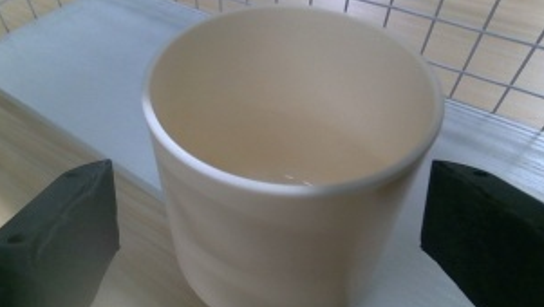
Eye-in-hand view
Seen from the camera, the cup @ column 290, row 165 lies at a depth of 190 mm.
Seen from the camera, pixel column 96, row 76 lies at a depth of 256 mm.
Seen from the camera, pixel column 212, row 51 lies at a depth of 146 mm.
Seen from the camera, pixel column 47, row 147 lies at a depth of 230 mm.
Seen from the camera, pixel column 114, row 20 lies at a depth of 308 mm.
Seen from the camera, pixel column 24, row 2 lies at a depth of 355 mm.
